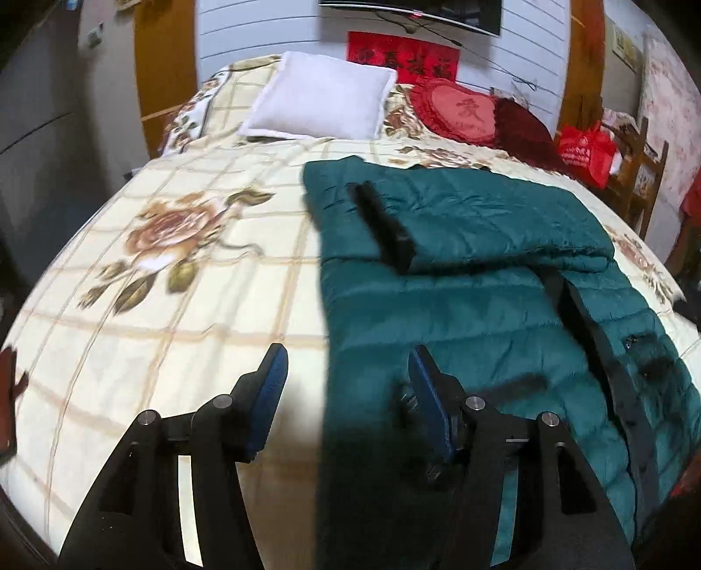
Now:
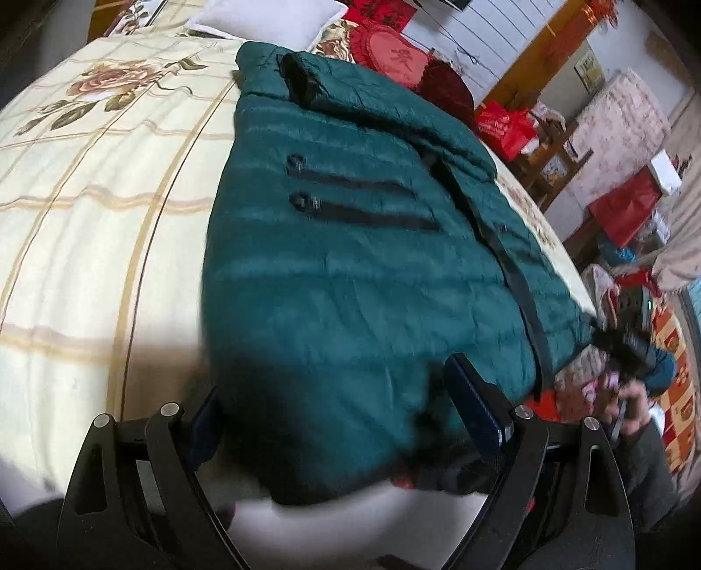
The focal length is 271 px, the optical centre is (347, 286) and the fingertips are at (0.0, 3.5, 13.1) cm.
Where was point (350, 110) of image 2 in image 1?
[459, 265]
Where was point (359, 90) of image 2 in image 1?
[461, 227]
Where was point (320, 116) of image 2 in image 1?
[423, 281]
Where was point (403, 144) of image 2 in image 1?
[523, 278]
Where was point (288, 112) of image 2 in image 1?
[383, 288]
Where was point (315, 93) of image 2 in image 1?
[411, 255]
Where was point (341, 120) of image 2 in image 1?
[450, 277]
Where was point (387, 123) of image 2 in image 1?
[503, 260]
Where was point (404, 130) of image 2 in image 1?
[521, 257]
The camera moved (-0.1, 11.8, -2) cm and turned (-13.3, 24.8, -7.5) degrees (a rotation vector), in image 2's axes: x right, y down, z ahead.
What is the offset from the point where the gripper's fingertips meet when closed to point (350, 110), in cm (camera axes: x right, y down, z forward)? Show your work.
In image 1: (459, 265)
Lens distortion: too large to triangulate
Estimated depth ≈ 23.1 cm
Right of the camera ≈ 0.3 cm
Down from the camera ≈ -17.7 cm
From the fingertips = (right, down, depth) - fingertips = (0.3, -17.7, 23.1) - (0.0, 3.5, 13.1) = (0.3, -21.2, 10.0) cm
If I closed now, would that point be between the fingertips? no
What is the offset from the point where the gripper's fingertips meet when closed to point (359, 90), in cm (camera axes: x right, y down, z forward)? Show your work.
In image 1: (461, 227)
Lens distortion: too large to triangulate
Estimated depth ≈ 23.6 cm
Right of the camera ≈ 1.3 cm
Down from the camera ≈ -21.3 cm
From the fingertips = (right, down, depth) - fingertips = (1.3, -21.3, 23.6) - (0.0, 3.5, 13.1) = (1.3, -24.8, 10.5) cm
If I closed now, would that point be between the fingertips? no
